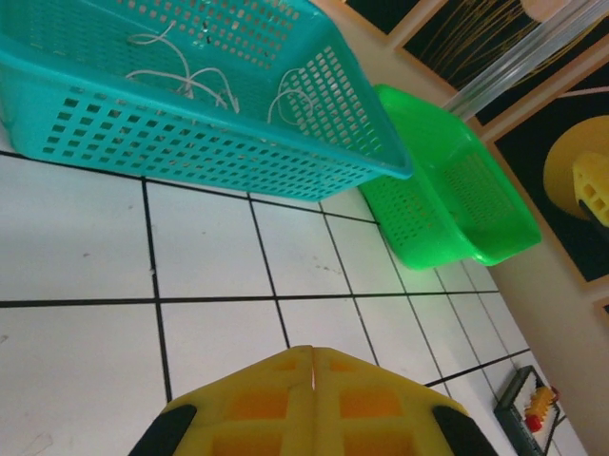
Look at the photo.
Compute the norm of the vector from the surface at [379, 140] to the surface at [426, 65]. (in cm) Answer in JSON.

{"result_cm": 38.3}

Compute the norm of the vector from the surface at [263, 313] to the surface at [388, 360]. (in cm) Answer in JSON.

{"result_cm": 14.6}

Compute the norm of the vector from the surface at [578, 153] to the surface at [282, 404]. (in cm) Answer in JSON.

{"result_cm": 76.6}

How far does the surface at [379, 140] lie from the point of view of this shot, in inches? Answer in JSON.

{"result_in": 15.6}

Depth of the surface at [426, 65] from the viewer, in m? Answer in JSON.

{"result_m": 0.684}

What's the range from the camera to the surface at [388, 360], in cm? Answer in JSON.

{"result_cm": 36.4}

